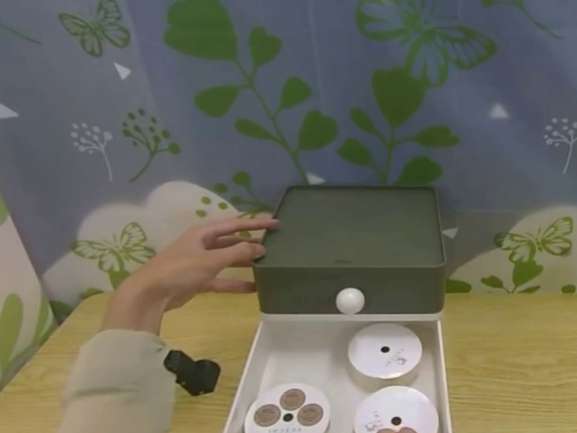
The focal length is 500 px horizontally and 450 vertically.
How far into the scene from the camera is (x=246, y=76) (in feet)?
2.032

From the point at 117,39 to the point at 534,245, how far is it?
0.605m

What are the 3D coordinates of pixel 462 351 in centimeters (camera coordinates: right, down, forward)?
(22.8, 20.3, 65.0)

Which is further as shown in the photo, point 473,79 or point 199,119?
point 199,119

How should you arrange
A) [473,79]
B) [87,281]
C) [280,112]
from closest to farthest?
[473,79]
[280,112]
[87,281]

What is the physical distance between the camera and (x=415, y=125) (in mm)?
609

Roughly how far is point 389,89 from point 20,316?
1.849ft

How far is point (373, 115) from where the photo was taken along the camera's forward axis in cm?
61.0

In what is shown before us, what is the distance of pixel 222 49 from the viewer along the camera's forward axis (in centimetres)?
60.5

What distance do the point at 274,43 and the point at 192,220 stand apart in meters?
0.305

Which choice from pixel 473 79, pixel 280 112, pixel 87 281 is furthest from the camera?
pixel 87 281

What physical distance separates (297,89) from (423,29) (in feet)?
0.550

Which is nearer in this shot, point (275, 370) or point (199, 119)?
point (275, 370)

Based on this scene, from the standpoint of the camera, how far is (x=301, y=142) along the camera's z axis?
0.658 meters

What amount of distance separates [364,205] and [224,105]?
8.55 inches

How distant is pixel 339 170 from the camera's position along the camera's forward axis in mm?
673

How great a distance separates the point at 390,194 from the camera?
0.663 metres

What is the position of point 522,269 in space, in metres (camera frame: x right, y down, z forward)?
(0.343, 0.092, 0.703)

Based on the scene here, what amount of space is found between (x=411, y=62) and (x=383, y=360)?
0.367 metres

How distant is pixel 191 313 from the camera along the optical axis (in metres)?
0.812

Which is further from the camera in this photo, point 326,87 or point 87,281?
point 87,281

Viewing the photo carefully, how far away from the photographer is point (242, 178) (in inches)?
27.65

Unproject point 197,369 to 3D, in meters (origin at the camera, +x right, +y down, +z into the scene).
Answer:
(-0.077, 0.151, 0.496)
